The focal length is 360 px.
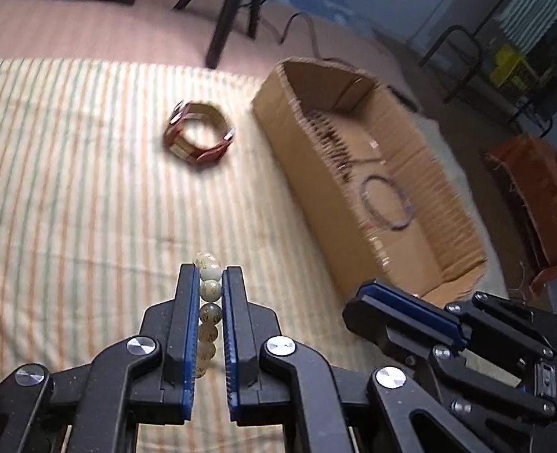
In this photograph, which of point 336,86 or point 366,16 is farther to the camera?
point 366,16

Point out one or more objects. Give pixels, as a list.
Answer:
- cream bead bracelet (208, 292)

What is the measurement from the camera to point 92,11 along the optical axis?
0.31m

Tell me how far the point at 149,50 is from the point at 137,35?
0.096 feet

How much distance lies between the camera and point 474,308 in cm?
16.8

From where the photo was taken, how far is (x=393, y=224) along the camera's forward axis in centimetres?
36.0

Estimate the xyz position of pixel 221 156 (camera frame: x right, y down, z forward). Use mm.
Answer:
(-47, -59, 295)

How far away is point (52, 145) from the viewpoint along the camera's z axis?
21.9cm

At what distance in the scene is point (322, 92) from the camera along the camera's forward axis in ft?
1.23

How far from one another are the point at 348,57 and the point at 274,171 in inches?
13.62

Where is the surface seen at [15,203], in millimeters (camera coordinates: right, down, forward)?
(-169, -11, 186)

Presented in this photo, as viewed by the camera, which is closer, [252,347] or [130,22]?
[252,347]

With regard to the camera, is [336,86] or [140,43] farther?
[336,86]

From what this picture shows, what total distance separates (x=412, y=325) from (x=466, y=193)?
0.45 metres

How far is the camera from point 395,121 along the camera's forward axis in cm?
38.8

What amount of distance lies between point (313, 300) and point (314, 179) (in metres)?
0.09

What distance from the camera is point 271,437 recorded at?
0.21m

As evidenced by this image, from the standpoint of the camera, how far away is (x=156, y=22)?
35.6cm
